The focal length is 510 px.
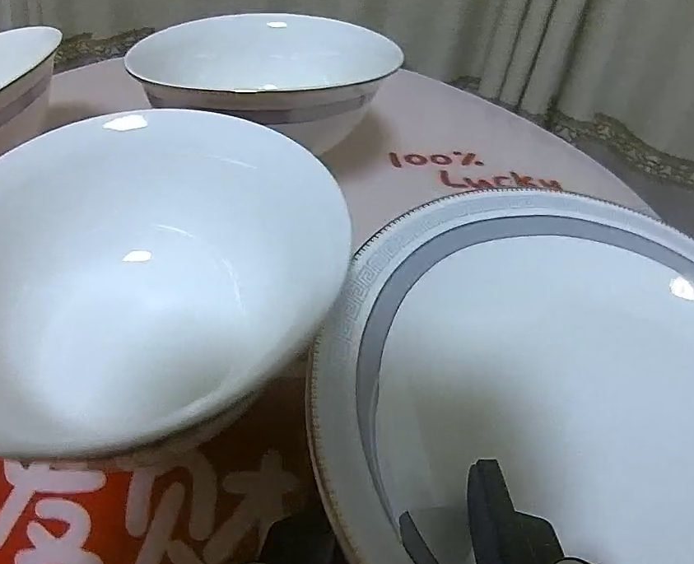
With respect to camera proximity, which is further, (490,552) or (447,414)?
(447,414)

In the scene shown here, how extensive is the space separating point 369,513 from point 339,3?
1.123 meters

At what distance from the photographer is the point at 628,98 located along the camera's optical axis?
3.098 feet

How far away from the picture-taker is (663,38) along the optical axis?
2.696 ft

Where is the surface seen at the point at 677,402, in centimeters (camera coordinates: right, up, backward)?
(10.6, -3.7, -14.2)

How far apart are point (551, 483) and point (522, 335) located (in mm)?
48

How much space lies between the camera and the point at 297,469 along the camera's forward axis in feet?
0.424

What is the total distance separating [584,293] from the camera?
0.547ft

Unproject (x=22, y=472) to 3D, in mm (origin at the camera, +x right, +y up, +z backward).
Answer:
(-91, -48, -118)

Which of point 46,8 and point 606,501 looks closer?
point 606,501

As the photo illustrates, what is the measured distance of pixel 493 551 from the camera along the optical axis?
83 millimetres

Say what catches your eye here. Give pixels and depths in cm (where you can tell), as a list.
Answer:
- large white plate (570, 365): 15.4 cm
- big plain white bowl (118, 282)

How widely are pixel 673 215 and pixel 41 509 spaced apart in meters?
1.295

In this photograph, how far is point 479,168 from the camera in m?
0.249

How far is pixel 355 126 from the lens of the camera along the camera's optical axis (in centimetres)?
26.3

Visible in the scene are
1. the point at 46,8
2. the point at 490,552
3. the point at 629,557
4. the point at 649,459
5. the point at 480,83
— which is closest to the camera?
the point at 490,552

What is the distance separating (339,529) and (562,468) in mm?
77

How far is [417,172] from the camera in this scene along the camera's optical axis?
0.780 ft
